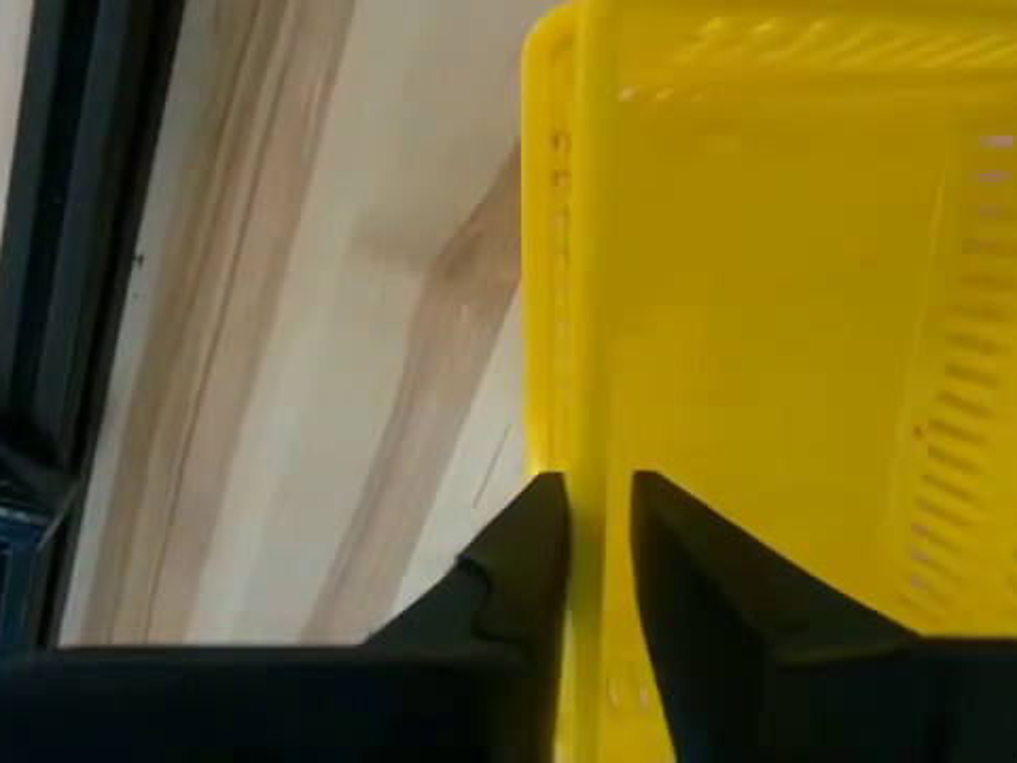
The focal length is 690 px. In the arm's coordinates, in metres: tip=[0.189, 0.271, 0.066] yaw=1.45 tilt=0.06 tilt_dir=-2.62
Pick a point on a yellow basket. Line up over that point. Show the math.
Yellow basket: at (869, 208)
Where the gripper would land: (592, 373)
Offset right in the image: about 0.062 m
Offset up in the image: about 0.043 m
Image right, in the arm's axes = (cos(yaw), sin(yaw)) = (cos(1.45), sin(1.45)) = (0.121, 0.993)
Image up, in the arm's axes = (-sin(yaw), cos(yaw)) = (-0.993, 0.121)
Move = offset right * image right + offset up * image up = 0.062 * (0.121, 0.993) + 0.043 * (-0.993, 0.121) = (-0.035, 0.067) m
Goal = tip + move = (0.189, 0.271) + (-0.035, 0.067) = (0.154, 0.338) m
Length of the move = sqrt((-0.035)^2 + 0.067^2) = 0.076 m
Lined up already (within 0.02 m)? 0.076 >= 0.02, so no
